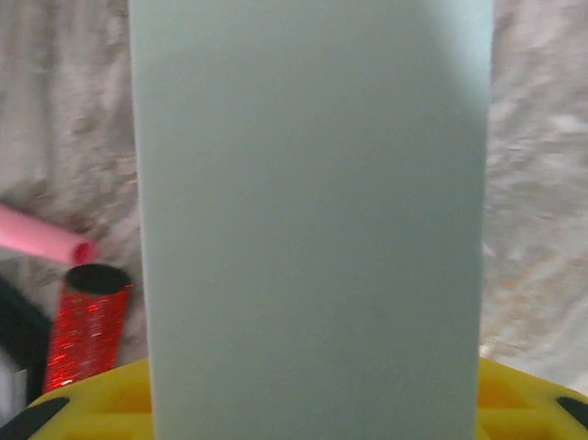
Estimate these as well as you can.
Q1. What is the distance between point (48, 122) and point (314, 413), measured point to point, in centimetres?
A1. 31.5 centimetres

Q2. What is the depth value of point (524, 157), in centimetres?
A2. 12.7 centimetres

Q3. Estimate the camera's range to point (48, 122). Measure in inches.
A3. 11.3 inches

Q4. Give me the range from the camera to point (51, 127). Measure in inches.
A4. 11.2 inches

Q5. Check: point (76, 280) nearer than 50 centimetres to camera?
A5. yes

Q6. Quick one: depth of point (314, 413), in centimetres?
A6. 5.1 centimetres

